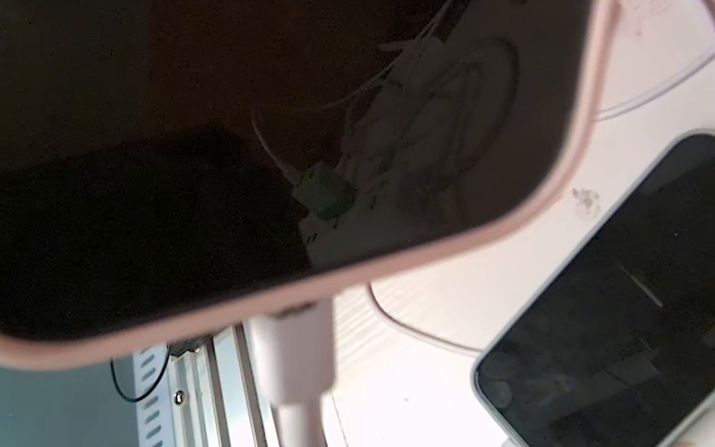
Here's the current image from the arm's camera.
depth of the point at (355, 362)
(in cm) 35.0 centimeters
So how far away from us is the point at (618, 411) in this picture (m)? 0.265 meters
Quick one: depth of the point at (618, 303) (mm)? 279 millimeters
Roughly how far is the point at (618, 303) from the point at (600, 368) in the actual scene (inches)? 1.1 inches
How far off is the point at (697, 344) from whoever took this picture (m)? 0.259 meters
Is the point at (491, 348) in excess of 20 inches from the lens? No
